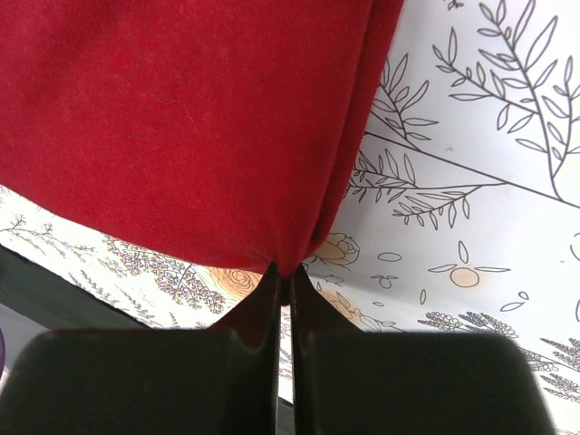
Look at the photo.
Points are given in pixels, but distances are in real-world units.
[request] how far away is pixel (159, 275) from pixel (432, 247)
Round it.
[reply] Approximately 0.15 meters.
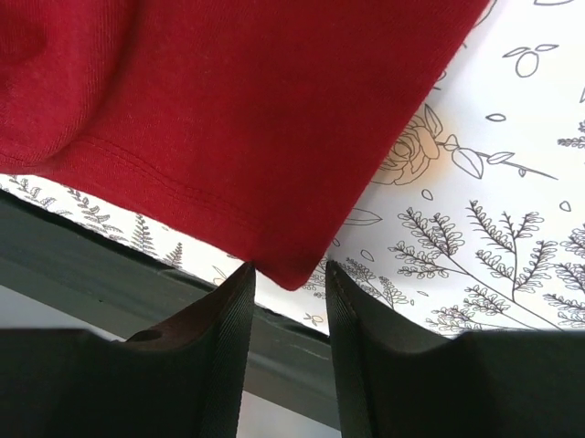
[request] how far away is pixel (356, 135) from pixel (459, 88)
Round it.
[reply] Approximately 0.03 meters.
